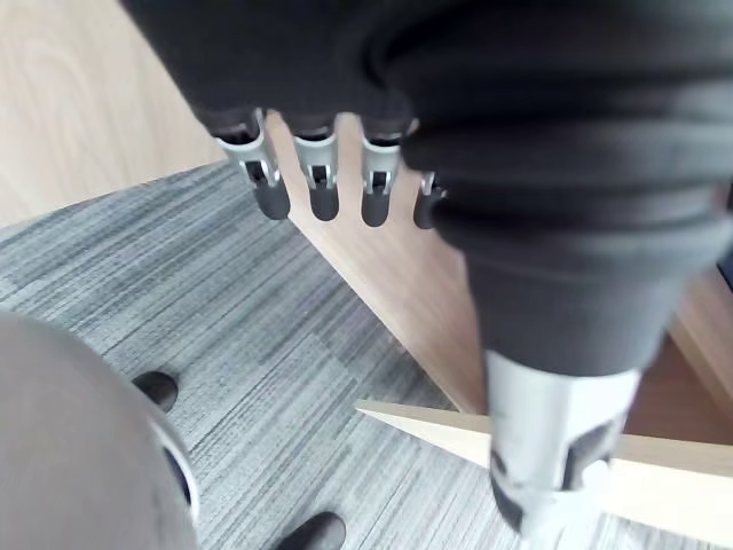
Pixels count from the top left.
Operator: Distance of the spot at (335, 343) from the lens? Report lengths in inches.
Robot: ~24.6 in
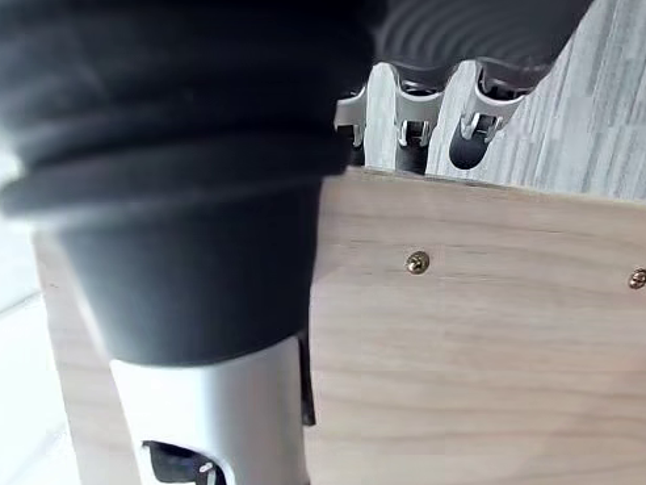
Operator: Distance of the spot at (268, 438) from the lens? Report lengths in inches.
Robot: ~3.6 in
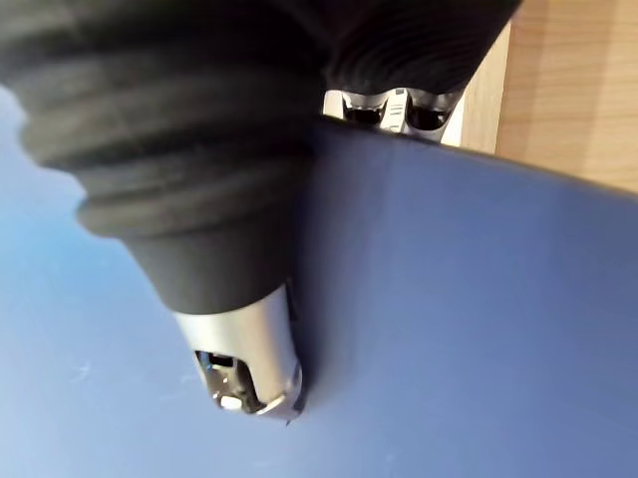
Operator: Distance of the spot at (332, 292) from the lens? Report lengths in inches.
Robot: ~3.9 in
